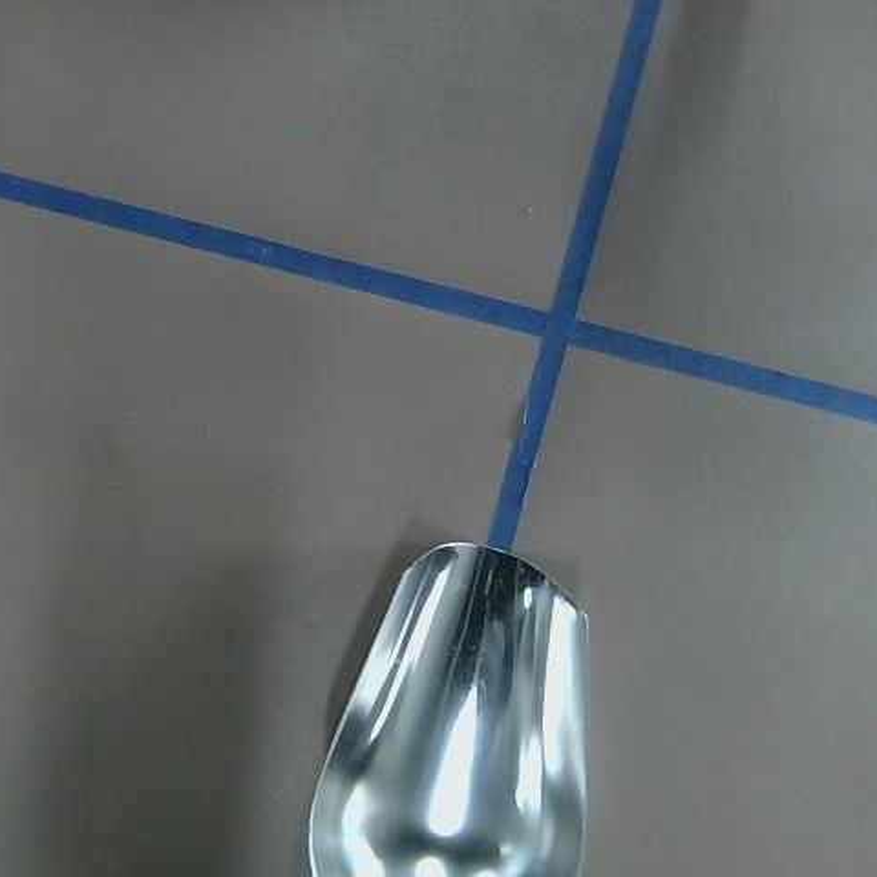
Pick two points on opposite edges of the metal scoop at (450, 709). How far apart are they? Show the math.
Actual size: about 9.1 cm
Edge pixels: (344, 709), (585, 709)
Size in the image = 585 - 344 = 241 px
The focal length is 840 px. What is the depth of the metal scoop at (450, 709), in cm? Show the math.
Distance = focal length * actual size / size in the image = 840 * 9.1 / 241 = 31.7 cm
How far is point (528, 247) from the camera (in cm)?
32.8
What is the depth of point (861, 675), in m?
0.327
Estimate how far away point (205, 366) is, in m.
0.333
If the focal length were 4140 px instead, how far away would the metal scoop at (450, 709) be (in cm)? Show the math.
Distance = focal length * actual size / size in the image = 4140 * 9.1 / 241 = 156.3 cm
